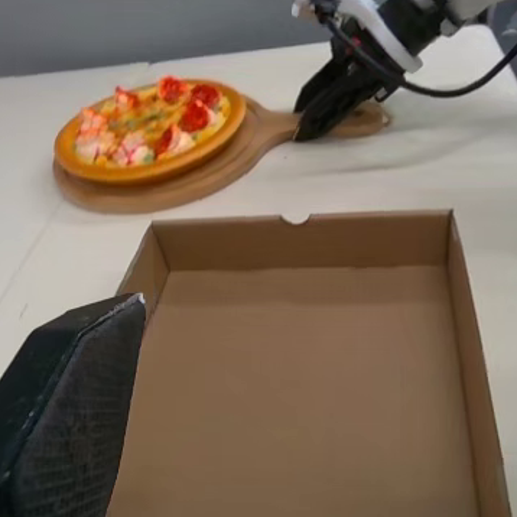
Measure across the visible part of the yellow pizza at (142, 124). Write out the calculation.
Physical size ≈ 14.2 cm
Edges: (74, 139), (229, 106)
Size in the image = √((229 − 74)² + (139 − 106)²) = 158 px
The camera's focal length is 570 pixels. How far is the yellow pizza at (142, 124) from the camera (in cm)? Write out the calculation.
Depth = focal length × physical size ÷ size in the image = 570 × 14.2 ÷ 158 = 51.2 cm
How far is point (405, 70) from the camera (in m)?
0.438
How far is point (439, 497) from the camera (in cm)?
25.6
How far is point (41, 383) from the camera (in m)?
0.065
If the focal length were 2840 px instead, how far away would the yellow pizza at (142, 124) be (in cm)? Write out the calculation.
Depth = focal length × physical size ÷ size in the image = 2840 × 14.2 ÷ 158 = 255.2 cm
